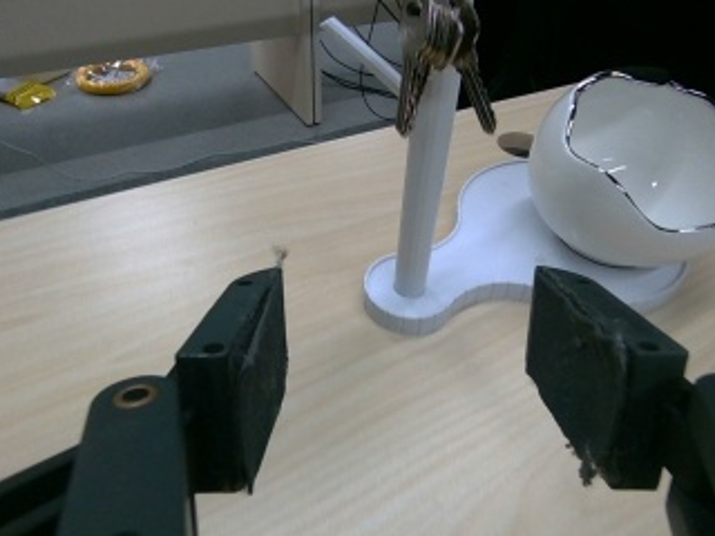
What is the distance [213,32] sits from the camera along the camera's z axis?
136.2cm

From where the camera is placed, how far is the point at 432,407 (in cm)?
26.1

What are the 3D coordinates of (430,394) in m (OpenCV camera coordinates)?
(0.040, 0.070, 0.267)

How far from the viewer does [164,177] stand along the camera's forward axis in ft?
4.924

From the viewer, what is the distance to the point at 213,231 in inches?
14.22

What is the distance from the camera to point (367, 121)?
174.2 centimetres

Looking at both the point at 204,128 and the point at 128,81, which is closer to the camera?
the point at 204,128

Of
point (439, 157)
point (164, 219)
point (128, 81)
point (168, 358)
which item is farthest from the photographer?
point (128, 81)

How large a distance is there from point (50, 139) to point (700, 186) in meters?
1.871

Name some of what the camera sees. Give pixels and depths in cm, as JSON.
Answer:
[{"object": "keys", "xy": [441, 43], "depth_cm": 18.7}]

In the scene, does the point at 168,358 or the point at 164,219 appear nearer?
the point at 168,358

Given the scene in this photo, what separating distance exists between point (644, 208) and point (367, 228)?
0.658 feet

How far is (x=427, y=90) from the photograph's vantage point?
21.2 cm

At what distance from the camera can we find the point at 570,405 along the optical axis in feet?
0.279

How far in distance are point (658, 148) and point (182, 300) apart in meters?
0.342

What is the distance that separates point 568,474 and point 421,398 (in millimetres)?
82

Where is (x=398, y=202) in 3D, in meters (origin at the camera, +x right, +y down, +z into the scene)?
(0.033, -0.053, 0.393)

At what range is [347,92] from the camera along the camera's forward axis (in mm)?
1920
